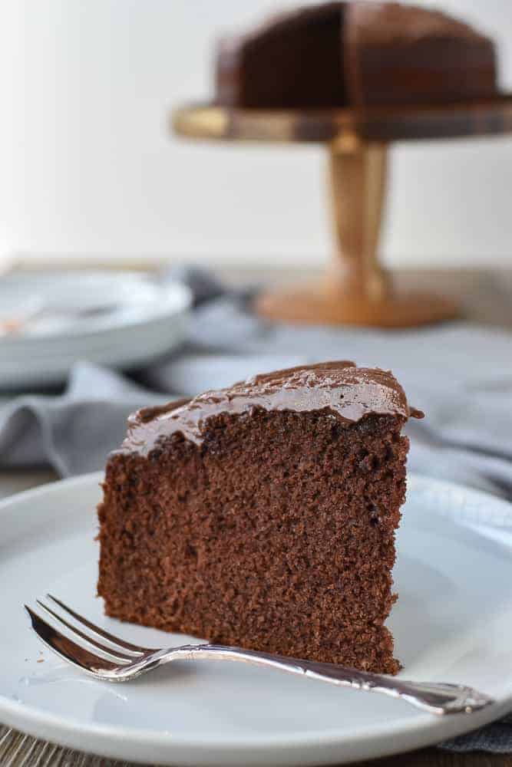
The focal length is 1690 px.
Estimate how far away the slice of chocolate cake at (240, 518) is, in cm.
65.8
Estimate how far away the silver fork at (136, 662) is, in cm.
62.3
